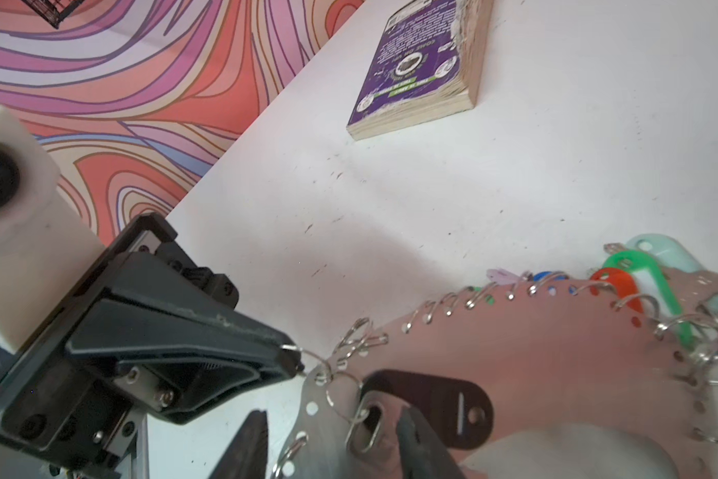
Distance and direction, both horizontal and vertical, from the gripper's aim to the small silver key at column 369, row 428? No need to be exact.
Answer:
2 centimetres to the right and 2 centimetres down
Give me the depth of the small silver key at column 369, row 428. No need to be exact.
Answer:
12 centimetres
